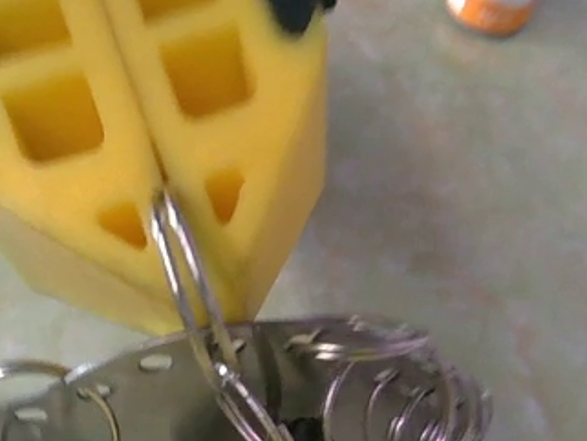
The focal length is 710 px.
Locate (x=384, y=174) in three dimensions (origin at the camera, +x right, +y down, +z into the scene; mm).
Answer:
(48, -24, 375)

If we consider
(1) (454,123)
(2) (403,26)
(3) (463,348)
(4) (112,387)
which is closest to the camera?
(4) (112,387)

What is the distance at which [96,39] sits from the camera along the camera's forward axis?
0.280 feet

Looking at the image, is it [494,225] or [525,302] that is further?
[494,225]

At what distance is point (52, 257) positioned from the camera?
3.35 inches

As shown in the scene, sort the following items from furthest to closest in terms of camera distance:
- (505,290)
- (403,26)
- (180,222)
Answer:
1. (403,26)
2. (505,290)
3. (180,222)

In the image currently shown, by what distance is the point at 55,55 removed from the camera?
0.277ft

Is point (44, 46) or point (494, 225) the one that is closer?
point (44, 46)

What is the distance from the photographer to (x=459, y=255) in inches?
13.76

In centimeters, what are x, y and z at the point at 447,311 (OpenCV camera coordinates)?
(7.1, 4.3, 32.9)

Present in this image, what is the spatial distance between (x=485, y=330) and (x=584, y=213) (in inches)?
3.77

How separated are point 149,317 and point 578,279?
303 millimetres

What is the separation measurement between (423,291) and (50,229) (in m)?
0.271

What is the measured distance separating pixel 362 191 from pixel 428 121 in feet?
0.217

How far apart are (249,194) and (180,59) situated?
1.9cm

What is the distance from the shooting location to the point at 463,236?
0.356m

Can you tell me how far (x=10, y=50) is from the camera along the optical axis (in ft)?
0.292

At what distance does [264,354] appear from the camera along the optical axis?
94 millimetres

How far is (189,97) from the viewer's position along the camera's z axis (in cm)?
9.2

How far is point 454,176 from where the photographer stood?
1.242 ft

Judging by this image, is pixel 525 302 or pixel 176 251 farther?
pixel 525 302

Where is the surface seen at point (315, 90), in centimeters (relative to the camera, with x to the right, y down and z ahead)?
(0.3, -1.6, 9.0)

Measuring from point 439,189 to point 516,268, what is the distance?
0.057 m
